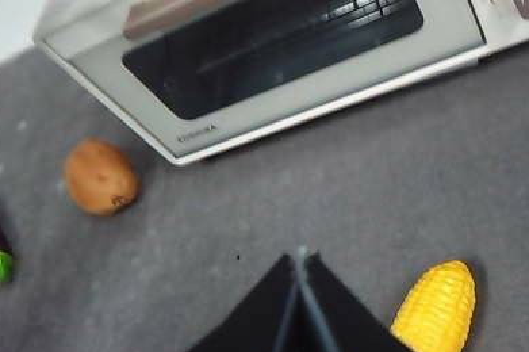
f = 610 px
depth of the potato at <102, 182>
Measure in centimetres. 58
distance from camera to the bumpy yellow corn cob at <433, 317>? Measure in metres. 0.35
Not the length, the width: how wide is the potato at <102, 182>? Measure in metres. 0.06
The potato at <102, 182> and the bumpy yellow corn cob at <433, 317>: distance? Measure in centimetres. 36
